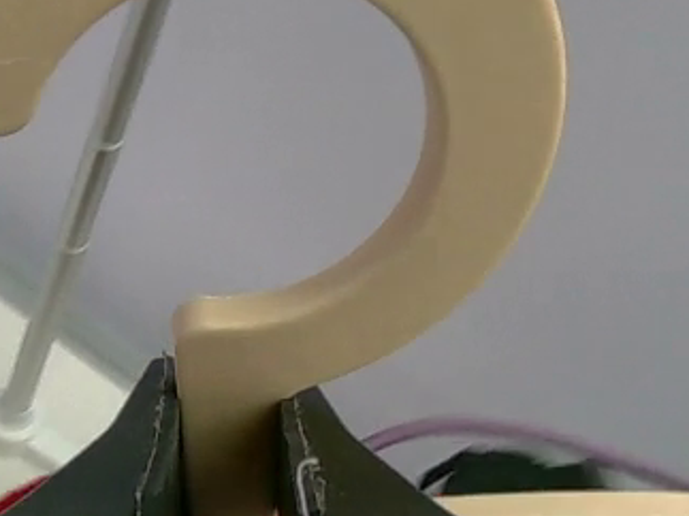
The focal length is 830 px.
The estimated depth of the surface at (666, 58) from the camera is 60.9 centimetres.
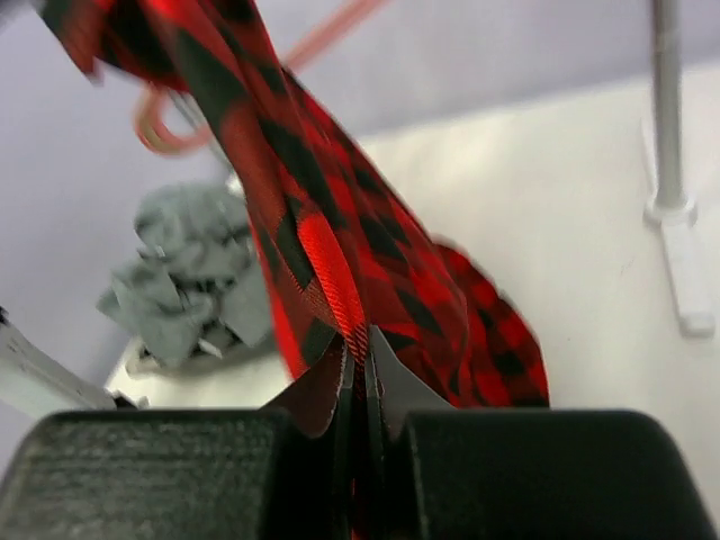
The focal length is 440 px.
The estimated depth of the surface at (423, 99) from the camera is 93.6 centimetres.
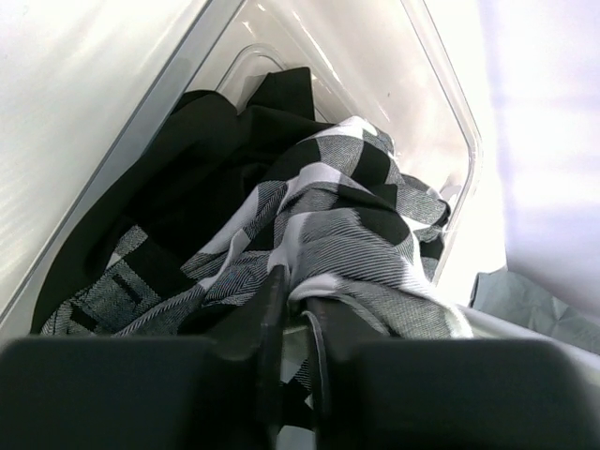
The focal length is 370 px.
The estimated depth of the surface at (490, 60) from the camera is 51.8 centimetres.
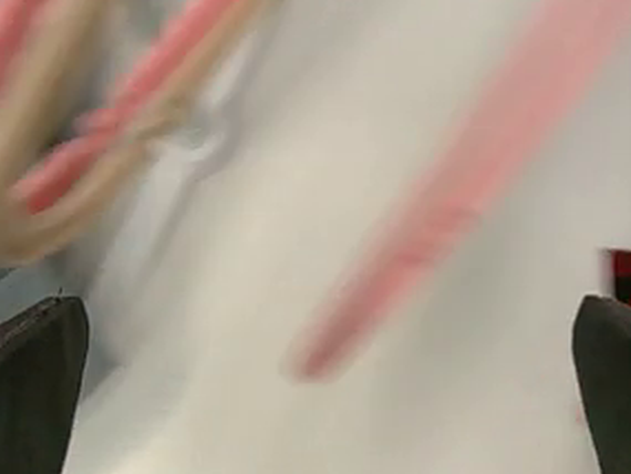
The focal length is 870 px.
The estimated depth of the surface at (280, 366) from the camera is 61.7 centimetres.
